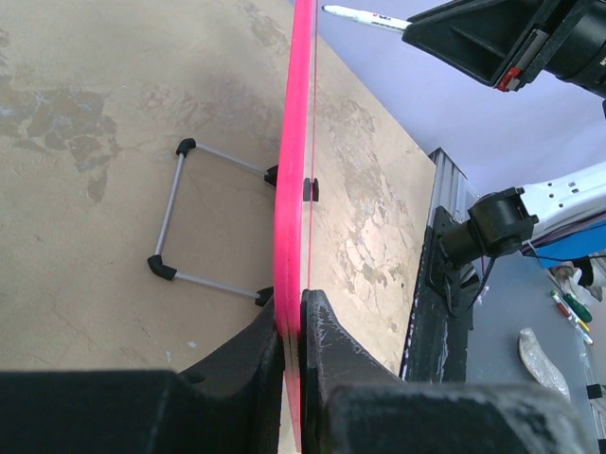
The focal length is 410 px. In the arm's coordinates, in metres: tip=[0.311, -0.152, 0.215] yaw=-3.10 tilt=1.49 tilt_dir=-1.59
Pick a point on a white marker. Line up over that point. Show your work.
White marker: pixel (388, 21)
Where the gripper would land: (126, 406)
Error right in the image ≈ 0.060 m
Error up in the image ≈ 0.255 m
Image right, in the arm's axes = (cos(yaw), sin(yaw)) = (cos(-3.10), sin(-3.10)) = (-0.999, -0.042)
Image up, in the arm's axes = (-sin(yaw), cos(yaw)) = (0.042, -0.999)
Move = error right * image right + error up * image up = 0.060 * (-0.999, -0.042) + 0.255 * (0.042, -0.999) = (-0.049, -0.257) m
Target = tip + move = (0.311, -0.152) + (-0.049, -0.257) = (0.262, -0.409) m
Distance to move = sqrt((-0.049)^2 + (-0.257)^2) = 0.262 m
Lined up before the move (within 0.02 m)? 0.262 >= 0.02, so no
